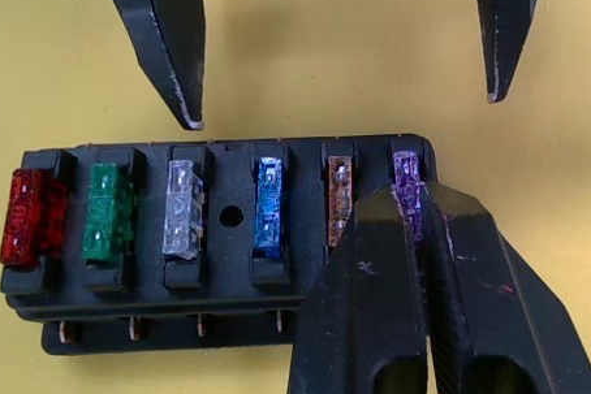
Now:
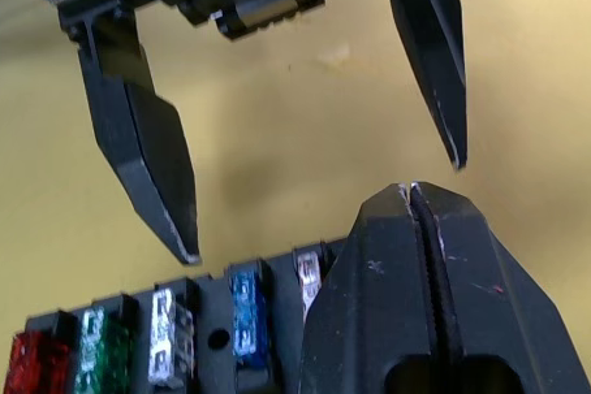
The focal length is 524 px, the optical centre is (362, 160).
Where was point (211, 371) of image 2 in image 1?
[222, 247]
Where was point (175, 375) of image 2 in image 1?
[188, 247]
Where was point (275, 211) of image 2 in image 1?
[285, 72]
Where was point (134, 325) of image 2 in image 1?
[142, 182]
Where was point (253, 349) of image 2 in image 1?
[274, 243]
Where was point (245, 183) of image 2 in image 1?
[255, 33]
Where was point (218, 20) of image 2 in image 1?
out of view
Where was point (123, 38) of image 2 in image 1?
out of view
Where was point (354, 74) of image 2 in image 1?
out of view
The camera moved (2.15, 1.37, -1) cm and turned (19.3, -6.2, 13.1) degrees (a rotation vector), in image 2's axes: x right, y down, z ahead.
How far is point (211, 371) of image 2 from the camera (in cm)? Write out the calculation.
Match in image 1: (222, 247)
Lens distortion: small
Without the rotation = (222, 247) rotated by (-19.3, 6.2, -13.1) degrees = (314, 469)
Disparity in x = 314 - 211 = 103 px
Pixels from centre = 314 - 362 = -48 px
Depth = (focal length * move right - pixels from centre * move ahead) / disparity = (524 * 2.15 - (-48) * (-1)) / 103 = (1126.6 - 48) / 103 = 1078.6 / 103 = 10.5 cm
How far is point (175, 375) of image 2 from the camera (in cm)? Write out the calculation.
Match in image 1: (188, 247)
Lens distortion: small
Without the rotation = (188, 247) rotated by (-19.3, 6.2, -13.1) degrees = (278, 477)
Disparity in x = 278 - 175 = 103 px
Pixels from centre = 278 - 362 = -84 px
Depth = (focal length * move right - pixels from centre * move ahead) / disparity = (524 * 2.15 - (-84) * (-1)) / 103 = (1126.6 - 84) / 103 = 1042.6 / 103 = 10.1 cm
